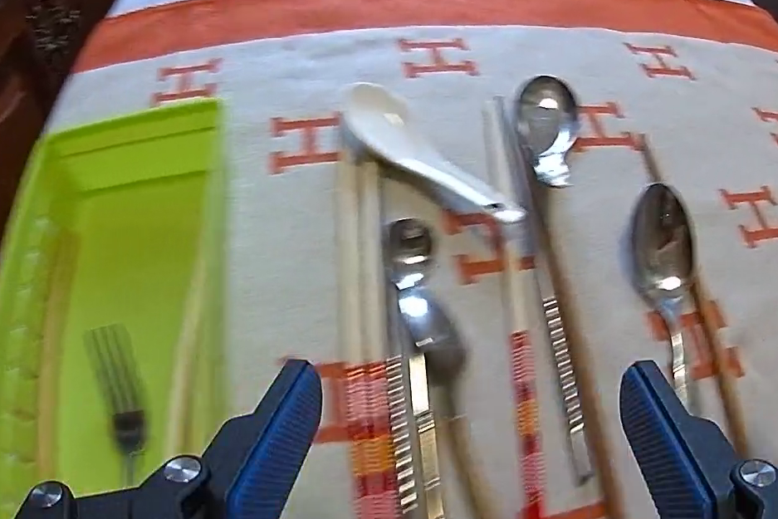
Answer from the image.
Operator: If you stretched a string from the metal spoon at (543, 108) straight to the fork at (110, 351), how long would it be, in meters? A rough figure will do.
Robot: 0.28 m.
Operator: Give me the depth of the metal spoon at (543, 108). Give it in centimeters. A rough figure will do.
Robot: 31 cm.
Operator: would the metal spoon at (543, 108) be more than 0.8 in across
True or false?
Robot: True.
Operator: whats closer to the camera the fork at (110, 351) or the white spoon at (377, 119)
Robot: The fork.
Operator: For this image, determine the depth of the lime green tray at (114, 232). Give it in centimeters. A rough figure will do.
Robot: 23 cm.
